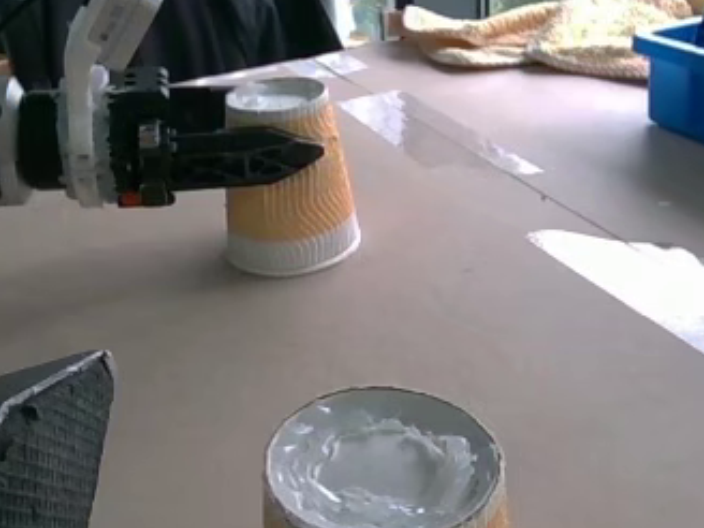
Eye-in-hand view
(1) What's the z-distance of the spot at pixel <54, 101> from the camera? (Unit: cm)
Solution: around 39.7 centimeters
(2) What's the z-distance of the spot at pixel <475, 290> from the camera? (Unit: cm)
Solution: around 40.9 centimeters
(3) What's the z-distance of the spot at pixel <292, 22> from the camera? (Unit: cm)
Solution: around 109.0 centimeters
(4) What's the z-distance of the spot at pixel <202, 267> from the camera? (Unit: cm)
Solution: around 44.5 centimeters
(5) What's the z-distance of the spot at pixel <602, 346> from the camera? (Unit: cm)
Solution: around 36.2 centimeters
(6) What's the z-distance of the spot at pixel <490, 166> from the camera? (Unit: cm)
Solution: around 54.0 centimeters
